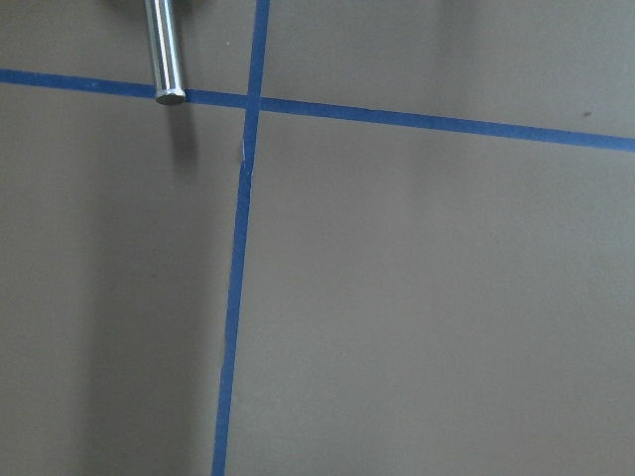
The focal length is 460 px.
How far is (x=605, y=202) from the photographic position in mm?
363

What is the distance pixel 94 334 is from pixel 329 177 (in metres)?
0.216

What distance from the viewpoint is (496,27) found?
35.3cm

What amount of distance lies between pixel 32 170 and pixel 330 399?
0.285 metres

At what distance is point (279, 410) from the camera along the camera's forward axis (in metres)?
0.359

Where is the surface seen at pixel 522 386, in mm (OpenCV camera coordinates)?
(163, 120, 367)

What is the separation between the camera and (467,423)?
1.203 ft

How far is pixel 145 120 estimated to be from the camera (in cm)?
34.3

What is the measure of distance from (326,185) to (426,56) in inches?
4.93

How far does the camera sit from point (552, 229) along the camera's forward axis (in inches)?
14.27

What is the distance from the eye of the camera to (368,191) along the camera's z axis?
35.4 cm

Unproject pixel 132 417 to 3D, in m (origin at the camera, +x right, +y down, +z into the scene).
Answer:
(-0.144, 0.140, 0.353)

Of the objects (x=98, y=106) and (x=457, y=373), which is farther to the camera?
(x=457, y=373)

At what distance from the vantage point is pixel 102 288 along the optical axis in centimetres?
34.8

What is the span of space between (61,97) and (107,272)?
134 mm

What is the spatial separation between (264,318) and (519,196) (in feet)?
0.725

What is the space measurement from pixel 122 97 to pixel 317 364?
250mm

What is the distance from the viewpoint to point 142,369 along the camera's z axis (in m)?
0.352

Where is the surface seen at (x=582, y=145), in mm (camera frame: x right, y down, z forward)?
(208, -72, 360)
